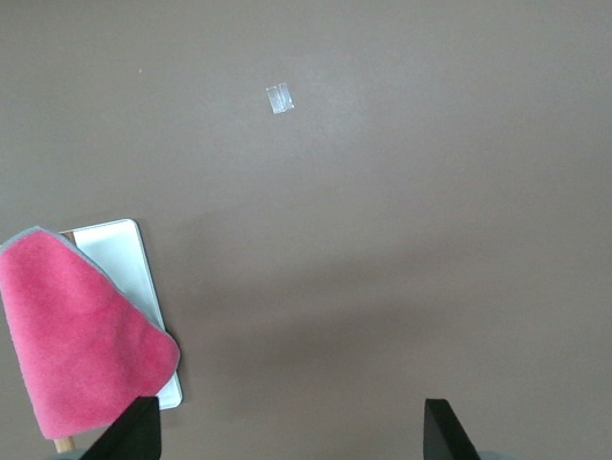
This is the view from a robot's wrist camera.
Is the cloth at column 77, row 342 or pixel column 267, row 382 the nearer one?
The cloth at column 77, row 342.
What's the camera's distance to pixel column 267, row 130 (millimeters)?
522 millimeters.
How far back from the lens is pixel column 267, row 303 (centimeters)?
54.5 centimeters.
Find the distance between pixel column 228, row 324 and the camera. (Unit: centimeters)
55.0 centimeters.
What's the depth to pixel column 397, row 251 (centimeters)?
53.2 centimeters.
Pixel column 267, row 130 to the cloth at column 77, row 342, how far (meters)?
0.297 meters.
